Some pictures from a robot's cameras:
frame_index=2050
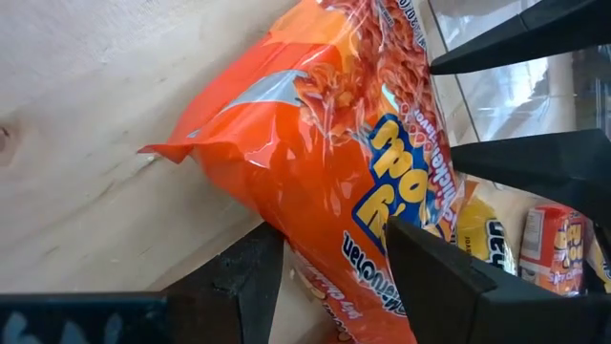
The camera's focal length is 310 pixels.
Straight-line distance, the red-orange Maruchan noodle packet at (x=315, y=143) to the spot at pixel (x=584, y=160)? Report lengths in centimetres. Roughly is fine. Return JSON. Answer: {"value_cm": 12}
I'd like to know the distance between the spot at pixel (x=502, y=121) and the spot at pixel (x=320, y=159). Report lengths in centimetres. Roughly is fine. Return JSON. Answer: {"value_cm": 25}
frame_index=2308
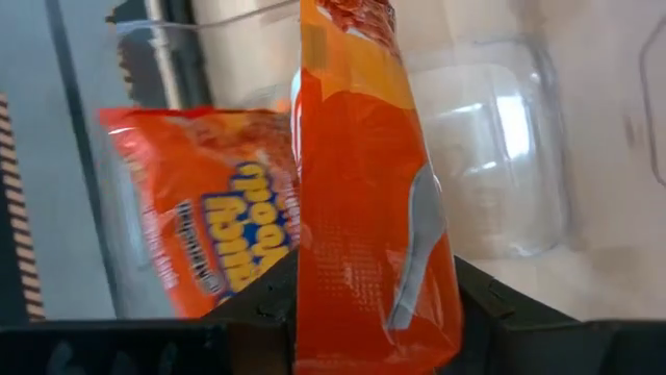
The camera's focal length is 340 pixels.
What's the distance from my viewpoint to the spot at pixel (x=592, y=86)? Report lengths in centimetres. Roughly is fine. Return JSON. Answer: {"value_cm": 20}
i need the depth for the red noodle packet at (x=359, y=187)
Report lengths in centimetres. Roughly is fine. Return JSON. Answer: {"value_cm": 7}
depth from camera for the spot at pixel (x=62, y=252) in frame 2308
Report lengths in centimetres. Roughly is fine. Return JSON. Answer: {"value_cm": 144}
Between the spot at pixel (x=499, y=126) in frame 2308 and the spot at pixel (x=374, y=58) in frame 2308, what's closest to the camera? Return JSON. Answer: {"value": "spot at pixel (x=374, y=58) in frame 2308"}
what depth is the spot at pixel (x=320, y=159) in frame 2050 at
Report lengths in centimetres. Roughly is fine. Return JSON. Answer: {"value_cm": 9}
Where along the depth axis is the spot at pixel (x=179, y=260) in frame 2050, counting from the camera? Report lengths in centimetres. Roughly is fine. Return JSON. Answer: {"value_cm": 11}
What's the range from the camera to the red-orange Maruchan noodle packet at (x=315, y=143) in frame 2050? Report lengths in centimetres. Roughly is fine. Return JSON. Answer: {"value_cm": 9}
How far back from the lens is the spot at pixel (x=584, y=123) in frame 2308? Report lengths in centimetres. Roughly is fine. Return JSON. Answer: {"value_cm": 21}
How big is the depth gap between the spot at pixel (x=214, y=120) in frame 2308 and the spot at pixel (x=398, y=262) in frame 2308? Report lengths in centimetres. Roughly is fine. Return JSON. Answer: {"value_cm": 13}
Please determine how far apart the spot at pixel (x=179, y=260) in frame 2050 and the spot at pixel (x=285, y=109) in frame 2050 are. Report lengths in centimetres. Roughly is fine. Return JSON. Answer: {"value_cm": 7}
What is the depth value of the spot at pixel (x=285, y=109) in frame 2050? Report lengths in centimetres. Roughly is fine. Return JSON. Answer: {"value_cm": 8}
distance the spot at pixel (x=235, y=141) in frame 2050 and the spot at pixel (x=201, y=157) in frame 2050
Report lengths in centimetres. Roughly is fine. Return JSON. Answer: {"value_cm": 1}
